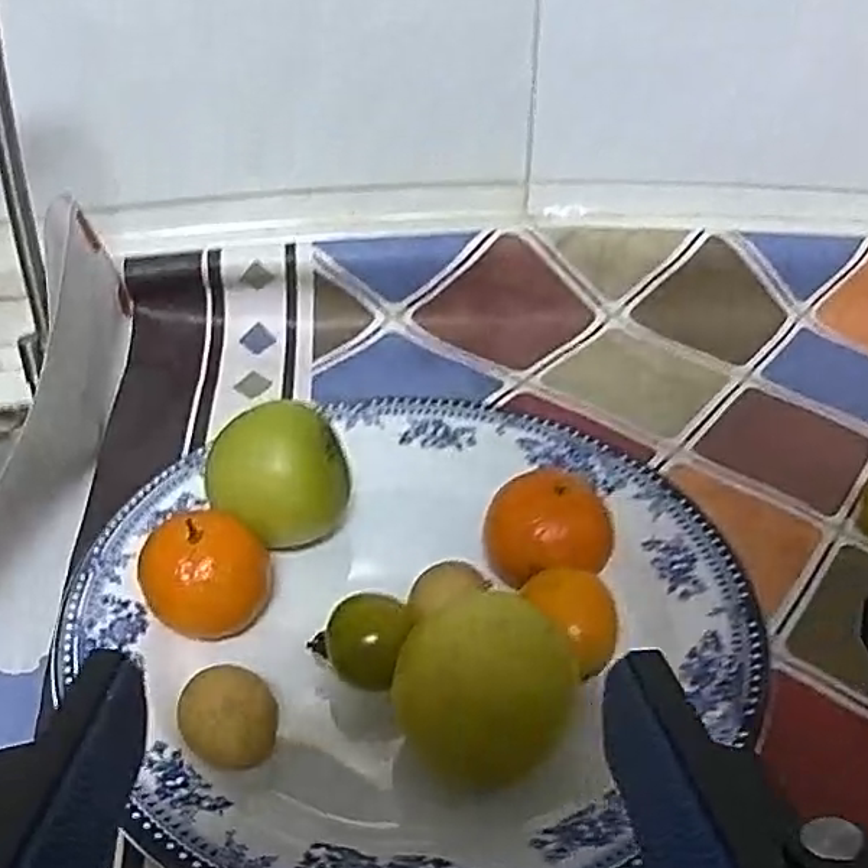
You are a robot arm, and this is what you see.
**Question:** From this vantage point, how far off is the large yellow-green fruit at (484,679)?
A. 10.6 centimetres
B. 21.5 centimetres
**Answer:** B.

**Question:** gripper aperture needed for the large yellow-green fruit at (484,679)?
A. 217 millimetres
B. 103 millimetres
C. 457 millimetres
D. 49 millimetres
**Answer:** D.

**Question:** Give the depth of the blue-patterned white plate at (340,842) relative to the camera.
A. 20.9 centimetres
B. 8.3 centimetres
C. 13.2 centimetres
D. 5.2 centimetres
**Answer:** A.

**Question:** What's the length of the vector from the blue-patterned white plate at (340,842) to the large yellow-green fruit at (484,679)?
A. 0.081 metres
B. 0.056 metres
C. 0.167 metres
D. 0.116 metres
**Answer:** B.

